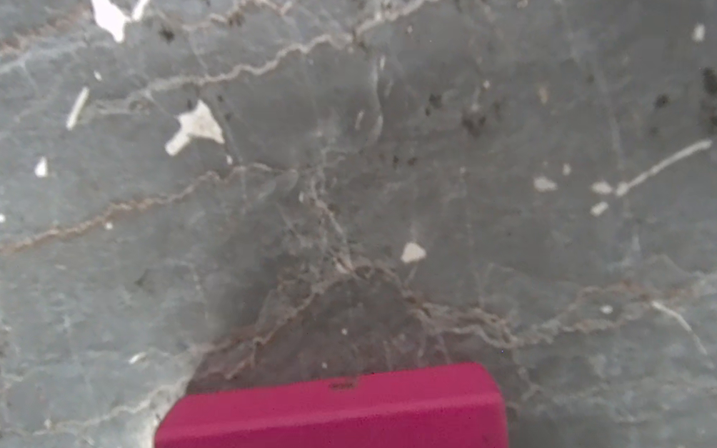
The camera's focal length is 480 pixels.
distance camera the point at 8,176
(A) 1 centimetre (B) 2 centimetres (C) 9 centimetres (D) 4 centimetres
(C) 9 centimetres
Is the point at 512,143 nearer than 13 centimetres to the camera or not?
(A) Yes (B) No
(A) Yes
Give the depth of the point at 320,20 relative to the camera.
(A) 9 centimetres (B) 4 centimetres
(A) 9 centimetres
